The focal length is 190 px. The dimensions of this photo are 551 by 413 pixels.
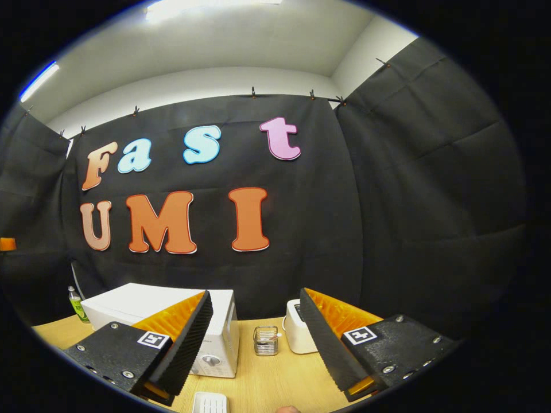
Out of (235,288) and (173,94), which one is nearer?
(235,288)

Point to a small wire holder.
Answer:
(265, 339)

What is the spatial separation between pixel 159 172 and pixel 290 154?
61.3cm

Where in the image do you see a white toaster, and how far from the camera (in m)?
(298,335), 0.365 m

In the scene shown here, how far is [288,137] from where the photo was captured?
2.746 feet

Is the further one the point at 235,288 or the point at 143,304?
the point at 235,288

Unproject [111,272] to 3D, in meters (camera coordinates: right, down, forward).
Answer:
(-0.781, 0.365, 0.563)

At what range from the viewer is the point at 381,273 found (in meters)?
0.673

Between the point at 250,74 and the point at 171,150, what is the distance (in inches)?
59.73

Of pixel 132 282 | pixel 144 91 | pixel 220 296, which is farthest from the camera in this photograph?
pixel 144 91

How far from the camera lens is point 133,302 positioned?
1.008 feet

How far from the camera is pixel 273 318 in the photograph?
668mm

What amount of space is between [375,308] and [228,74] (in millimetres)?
2387

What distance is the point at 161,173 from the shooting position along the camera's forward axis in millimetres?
696

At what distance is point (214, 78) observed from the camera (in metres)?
1.314

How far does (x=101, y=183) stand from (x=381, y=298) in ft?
4.924

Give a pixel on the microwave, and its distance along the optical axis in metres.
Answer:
[153,302], 0.344 metres

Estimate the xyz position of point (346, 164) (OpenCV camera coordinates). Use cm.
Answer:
(36.7, -24.1, 86.1)

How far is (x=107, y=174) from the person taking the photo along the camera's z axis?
627mm

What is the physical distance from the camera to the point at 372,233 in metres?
0.765
